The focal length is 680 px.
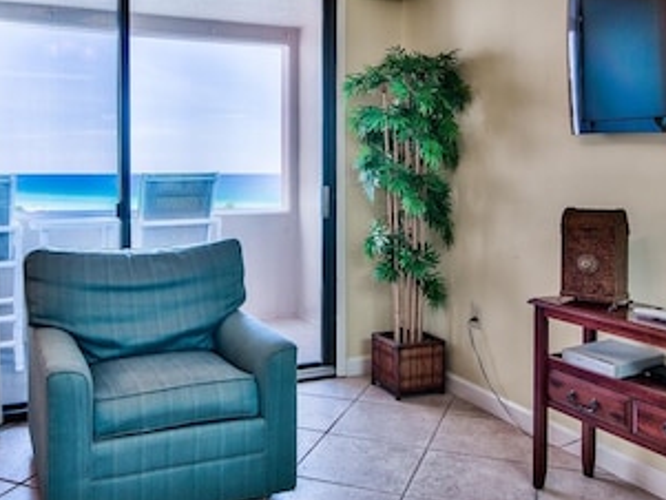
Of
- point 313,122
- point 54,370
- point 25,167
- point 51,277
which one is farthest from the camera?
point 313,122

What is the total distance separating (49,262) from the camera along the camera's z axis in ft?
8.97

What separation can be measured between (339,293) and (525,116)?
4.96 ft

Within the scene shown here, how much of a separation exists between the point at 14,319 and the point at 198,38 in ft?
6.25

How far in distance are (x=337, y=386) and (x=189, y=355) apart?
140 cm

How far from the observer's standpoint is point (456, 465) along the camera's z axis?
2.99m

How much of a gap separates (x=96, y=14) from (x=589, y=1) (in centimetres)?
239

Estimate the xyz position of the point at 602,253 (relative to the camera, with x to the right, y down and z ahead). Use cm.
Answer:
(100, 0, 261)

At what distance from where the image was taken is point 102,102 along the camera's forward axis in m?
3.48

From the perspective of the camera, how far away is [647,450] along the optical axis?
258 centimetres

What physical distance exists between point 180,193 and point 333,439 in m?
1.70

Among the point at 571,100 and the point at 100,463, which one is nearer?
the point at 100,463

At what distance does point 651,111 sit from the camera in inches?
102

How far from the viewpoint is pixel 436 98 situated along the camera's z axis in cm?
353

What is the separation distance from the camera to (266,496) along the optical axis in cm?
264

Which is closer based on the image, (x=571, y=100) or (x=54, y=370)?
(x=54, y=370)

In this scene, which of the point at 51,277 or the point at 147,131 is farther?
the point at 147,131

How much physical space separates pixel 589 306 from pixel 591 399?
1.09 feet

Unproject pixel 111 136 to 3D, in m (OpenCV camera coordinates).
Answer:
(-1.18, -0.61, 3.51)

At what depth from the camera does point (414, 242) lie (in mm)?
3981

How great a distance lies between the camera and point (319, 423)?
3420mm

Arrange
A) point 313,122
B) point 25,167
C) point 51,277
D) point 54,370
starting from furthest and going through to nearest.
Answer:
1. point 313,122
2. point 25,167
3. point 51,277
4. point 54,370

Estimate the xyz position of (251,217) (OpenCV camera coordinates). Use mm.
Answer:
(-562, -224, 4538)
